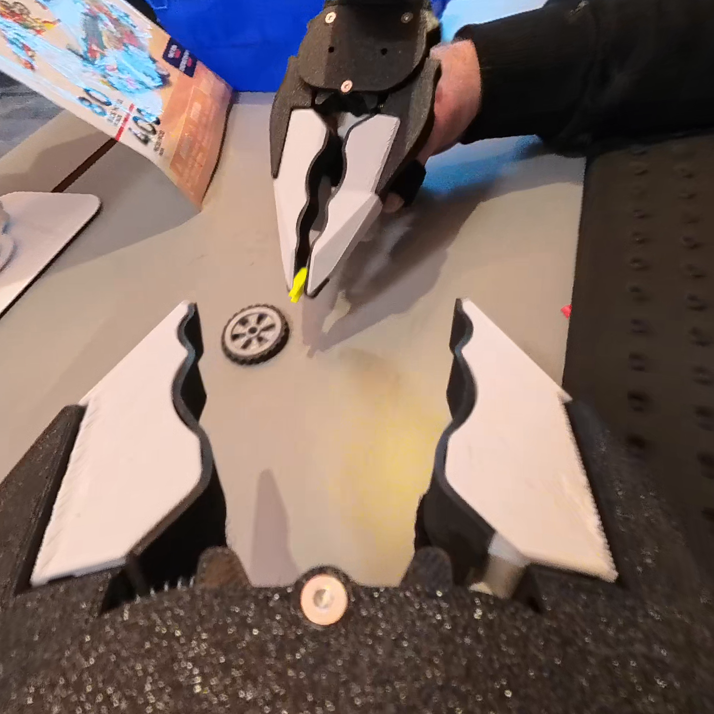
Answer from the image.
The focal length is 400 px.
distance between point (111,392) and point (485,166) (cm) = 32
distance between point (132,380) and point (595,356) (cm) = 20
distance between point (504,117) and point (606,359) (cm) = 18
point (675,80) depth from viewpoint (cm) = 25
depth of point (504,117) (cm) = 27
